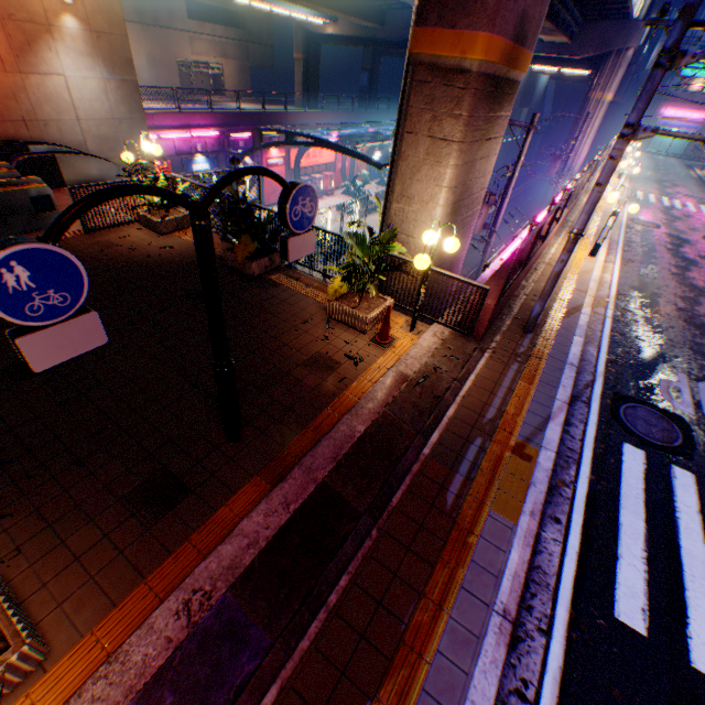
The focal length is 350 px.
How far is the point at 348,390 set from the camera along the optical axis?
6.00 m

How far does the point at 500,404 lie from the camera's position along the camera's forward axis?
640cm

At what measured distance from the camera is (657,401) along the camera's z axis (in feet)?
23.9

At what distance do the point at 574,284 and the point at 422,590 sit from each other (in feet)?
34.3

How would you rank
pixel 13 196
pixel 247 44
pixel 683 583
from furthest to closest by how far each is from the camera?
pixel 247 44, pixel 13 196, pixel 683 583

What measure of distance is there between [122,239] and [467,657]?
11.4 meters

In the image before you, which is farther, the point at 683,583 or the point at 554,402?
the point at 554,402

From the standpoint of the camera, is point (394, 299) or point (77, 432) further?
point (394, 299)

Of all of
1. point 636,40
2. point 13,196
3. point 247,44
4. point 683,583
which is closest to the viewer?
point 683,583

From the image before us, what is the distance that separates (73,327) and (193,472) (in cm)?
263

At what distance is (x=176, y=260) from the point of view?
29.5 feet

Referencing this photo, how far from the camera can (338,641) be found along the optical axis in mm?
3502

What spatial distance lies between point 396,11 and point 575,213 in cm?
2879

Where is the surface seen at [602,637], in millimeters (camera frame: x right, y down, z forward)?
(2797, 3192, 3951)

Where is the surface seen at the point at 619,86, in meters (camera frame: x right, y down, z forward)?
(27.61, -27.50, 36.44)

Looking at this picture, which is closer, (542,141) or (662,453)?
(662,453)

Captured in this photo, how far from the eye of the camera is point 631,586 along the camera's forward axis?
14.4ft

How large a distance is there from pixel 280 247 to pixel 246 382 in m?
2.60

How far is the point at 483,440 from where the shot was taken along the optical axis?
5.71m

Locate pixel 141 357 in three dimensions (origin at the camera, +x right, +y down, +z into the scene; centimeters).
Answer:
(-365, 9, 609)

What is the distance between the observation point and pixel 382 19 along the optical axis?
107 feet

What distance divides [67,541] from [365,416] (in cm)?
382

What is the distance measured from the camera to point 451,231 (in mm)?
8180
